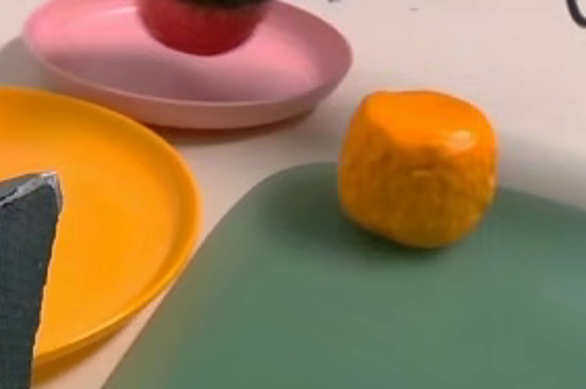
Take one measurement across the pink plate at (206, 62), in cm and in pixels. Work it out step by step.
Physical size ≈ 17.9 cm
Opposite edges: (26, 41), (341, 78)
Size in the image = √((341 - 26)² + (78 - 41)²) = 317 px
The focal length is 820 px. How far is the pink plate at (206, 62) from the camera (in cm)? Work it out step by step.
Distance = focal length × physical size / size in the image = 820 × 17.9 / 317 = 46.3 cm
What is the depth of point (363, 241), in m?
0.343
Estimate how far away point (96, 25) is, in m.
0.520
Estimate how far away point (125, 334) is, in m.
0.284
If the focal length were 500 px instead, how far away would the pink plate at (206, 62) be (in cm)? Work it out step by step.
Distance = focal length × physical size / size in the image = 500 × 17.9 / 317 = 28.2 cm
